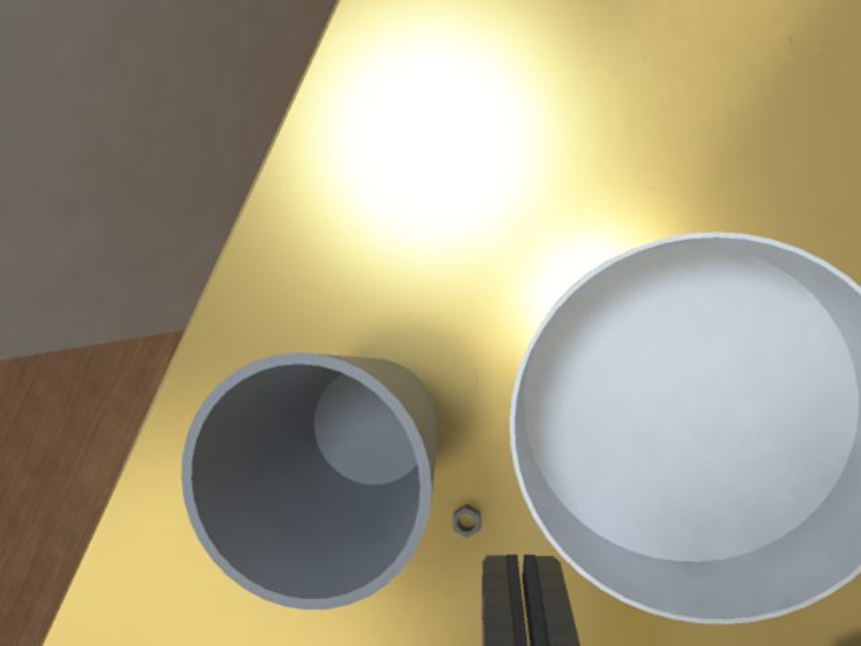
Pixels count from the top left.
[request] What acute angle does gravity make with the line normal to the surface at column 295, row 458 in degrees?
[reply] 82 degrees
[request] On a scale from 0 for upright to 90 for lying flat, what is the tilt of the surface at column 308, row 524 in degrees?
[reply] 8 degrees
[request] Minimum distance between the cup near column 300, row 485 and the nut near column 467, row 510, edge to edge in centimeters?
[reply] 1.8 centimetres
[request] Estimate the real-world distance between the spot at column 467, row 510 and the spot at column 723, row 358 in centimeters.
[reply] 10.2 centimetres
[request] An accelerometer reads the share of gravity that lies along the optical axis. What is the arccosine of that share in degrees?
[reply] 11 degrees
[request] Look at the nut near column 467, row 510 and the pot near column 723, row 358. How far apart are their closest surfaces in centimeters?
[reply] 2.6 centimetres
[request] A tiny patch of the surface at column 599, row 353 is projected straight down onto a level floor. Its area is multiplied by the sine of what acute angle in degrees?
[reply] 90 degrees
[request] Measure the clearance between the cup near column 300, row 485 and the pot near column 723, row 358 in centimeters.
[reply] 2.3 centimetres
